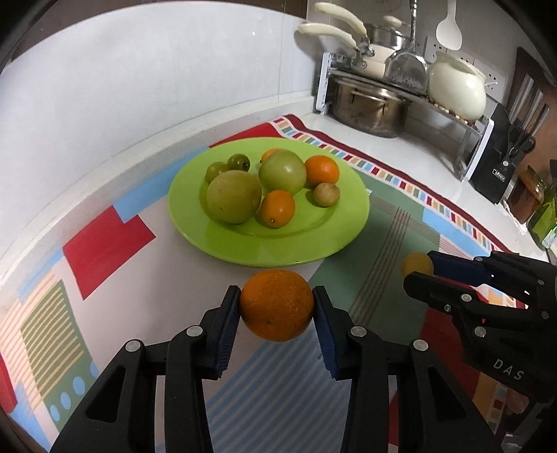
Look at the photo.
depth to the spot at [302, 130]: 36.7 cm.
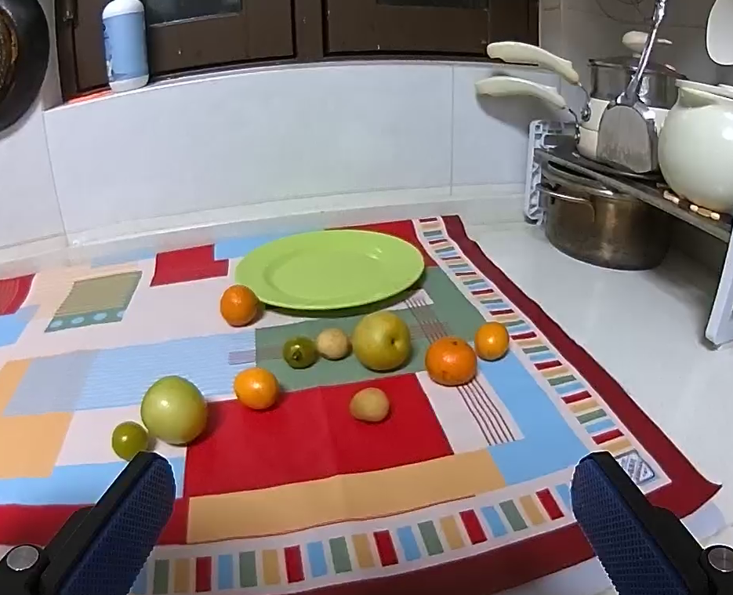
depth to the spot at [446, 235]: 67.6 cm.
